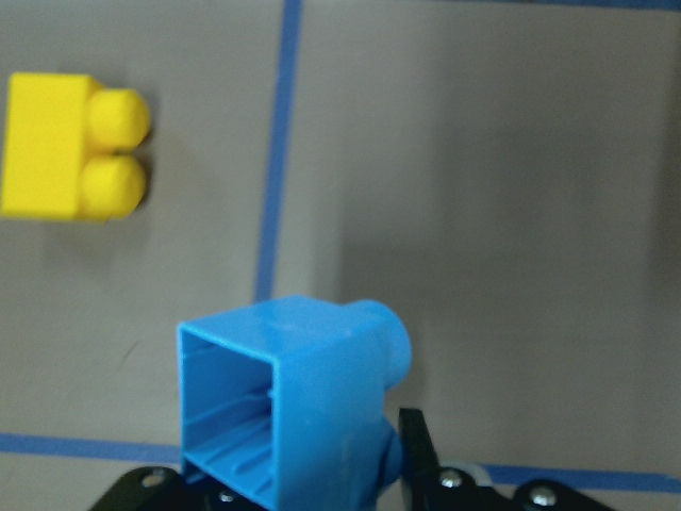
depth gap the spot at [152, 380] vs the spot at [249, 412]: 13.6 cm
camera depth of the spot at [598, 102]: 25.5 cm
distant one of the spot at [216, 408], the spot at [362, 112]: the spot at [362, 112]
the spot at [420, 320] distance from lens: 26.1 cm
